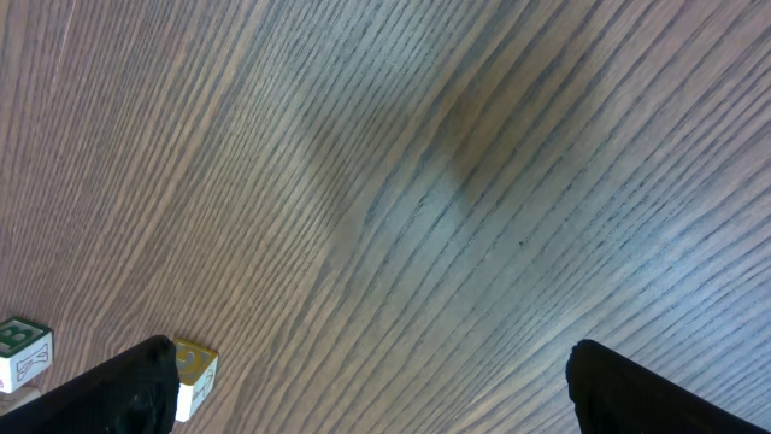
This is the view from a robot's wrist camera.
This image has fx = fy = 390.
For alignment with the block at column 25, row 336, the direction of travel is left.
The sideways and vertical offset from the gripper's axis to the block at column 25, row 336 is 0.24 metres left and 0.11 metres down.
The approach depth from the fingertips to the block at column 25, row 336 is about 0.13 metres.
